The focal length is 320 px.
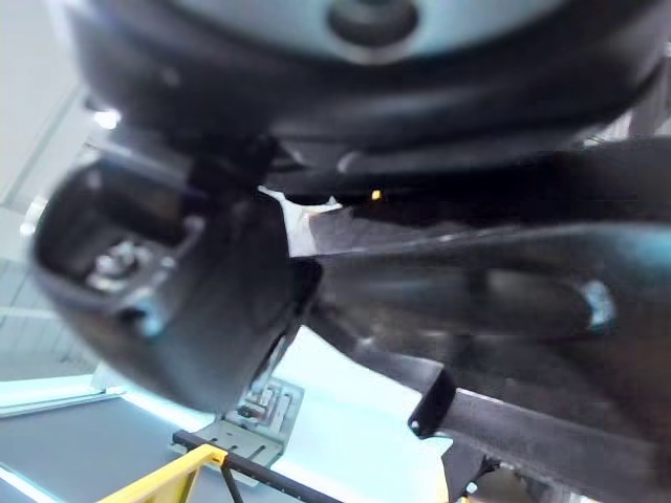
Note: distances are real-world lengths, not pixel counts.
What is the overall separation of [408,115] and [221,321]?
0.058 m

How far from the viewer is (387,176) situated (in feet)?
0.228

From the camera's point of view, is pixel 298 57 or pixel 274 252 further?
pixel 274 252

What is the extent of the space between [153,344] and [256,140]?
0.150 ft

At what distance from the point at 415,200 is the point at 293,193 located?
3.0 cm

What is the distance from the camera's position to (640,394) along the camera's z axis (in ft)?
0.214

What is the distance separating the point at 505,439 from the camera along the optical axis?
0.280ft

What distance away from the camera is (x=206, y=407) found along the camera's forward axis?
0.078 metres

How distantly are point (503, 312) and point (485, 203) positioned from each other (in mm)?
25

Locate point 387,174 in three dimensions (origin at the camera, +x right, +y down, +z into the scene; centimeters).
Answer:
(1.0, -1.8, 6.8)

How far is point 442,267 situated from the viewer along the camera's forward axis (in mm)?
72

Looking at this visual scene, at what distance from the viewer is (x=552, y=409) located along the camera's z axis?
78mm

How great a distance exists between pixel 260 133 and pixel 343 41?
21 millimetres

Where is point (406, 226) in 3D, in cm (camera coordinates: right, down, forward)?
(1.6, -0.8, 7.6)

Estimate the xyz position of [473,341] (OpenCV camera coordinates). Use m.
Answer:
(0.034, 0.021, 0.082)

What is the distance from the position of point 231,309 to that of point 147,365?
20 millimetres

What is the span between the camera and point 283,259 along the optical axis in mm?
80

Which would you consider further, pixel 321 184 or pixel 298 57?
pixel 321 184

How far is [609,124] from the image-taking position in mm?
56

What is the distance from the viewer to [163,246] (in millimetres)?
60
